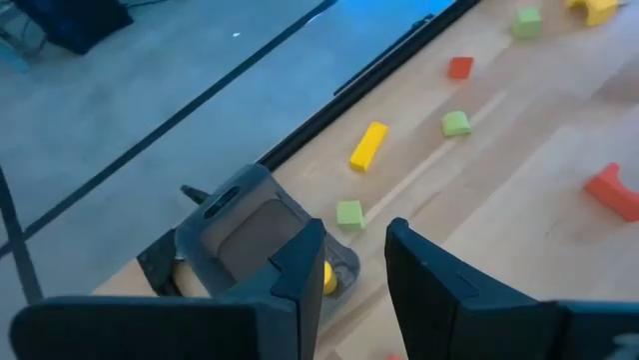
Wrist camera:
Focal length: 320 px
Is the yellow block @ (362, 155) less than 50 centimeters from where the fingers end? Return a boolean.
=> true
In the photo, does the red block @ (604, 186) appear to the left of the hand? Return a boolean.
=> false
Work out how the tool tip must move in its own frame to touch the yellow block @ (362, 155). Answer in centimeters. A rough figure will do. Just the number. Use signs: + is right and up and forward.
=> (5, -6, 35)
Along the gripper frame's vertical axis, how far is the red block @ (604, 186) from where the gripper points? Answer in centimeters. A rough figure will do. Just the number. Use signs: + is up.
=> -7
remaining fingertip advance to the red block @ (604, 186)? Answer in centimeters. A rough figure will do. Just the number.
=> 25
